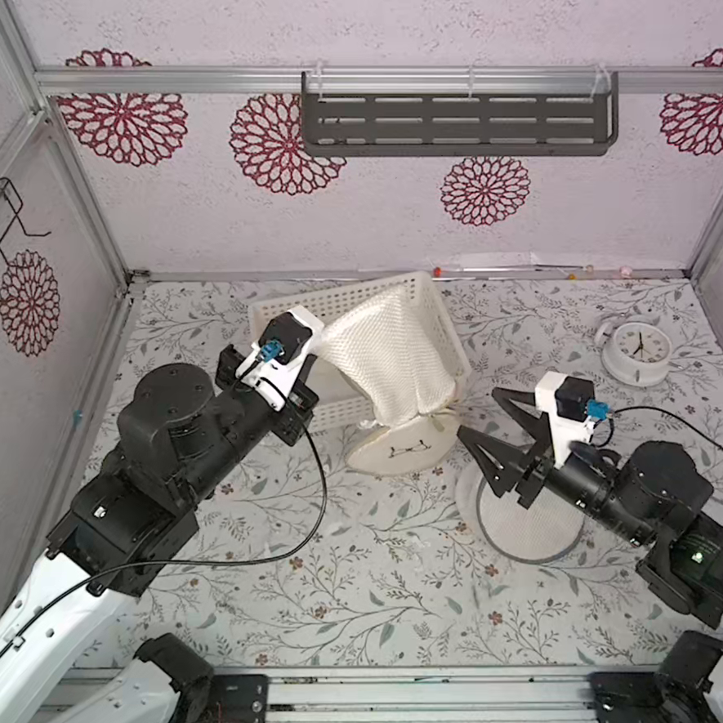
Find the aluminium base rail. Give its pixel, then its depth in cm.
(667, 707), 67.0 cm
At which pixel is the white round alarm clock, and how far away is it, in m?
(637, 352), 1.061 m
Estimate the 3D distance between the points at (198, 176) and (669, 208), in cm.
89.1
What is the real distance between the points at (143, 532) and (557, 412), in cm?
36.8
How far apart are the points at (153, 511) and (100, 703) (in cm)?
26.0
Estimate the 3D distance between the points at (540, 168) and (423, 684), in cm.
86.0
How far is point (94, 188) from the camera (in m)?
1.106
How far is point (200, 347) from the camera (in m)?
1.126
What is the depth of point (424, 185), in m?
1.139
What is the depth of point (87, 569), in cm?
43.7
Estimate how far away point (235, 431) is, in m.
0.522
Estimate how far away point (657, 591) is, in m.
0.558
